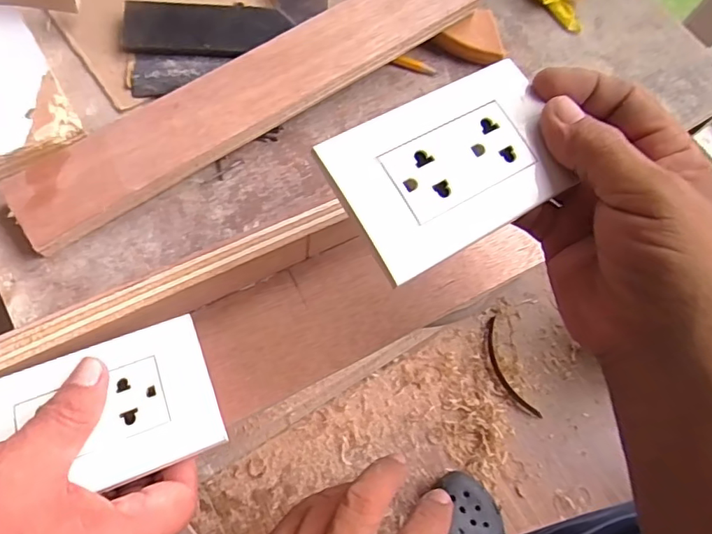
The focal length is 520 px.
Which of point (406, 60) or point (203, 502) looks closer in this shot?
point (406, 60)

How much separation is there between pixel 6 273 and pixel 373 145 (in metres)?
0.265

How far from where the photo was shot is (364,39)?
0.390 m

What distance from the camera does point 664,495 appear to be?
0.834 feet

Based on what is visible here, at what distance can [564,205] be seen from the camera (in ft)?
0.961

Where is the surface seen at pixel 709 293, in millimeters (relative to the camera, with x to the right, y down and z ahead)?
(138, 10, 213)

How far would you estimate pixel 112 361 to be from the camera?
26.3 cm

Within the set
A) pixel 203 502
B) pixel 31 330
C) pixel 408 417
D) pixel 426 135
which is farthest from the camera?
pixel 408 417

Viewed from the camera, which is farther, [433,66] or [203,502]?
[203,502]

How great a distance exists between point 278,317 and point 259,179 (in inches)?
4.61

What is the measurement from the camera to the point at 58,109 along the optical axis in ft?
1.181

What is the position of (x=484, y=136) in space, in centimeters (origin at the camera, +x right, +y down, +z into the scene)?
(6.0, -6.1, 24.5)

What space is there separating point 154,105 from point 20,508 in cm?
26.5

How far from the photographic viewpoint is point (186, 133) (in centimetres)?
35.3

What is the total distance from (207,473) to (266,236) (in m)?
0.536

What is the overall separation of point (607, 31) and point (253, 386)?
0.435 m

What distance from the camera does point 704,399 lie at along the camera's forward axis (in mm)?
226

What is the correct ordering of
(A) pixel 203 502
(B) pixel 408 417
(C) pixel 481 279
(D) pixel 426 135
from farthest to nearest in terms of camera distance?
(B) pixel 408 417 → (A) pixel 203 502 → (C) pixel 481 279 → (D) pixel 426 135

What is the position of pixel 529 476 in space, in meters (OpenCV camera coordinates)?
(0.255, 0.310, 0.800)

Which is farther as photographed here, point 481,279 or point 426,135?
point 481,279

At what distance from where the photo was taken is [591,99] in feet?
0.836

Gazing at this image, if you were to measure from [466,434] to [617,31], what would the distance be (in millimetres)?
574

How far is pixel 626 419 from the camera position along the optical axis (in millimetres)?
258
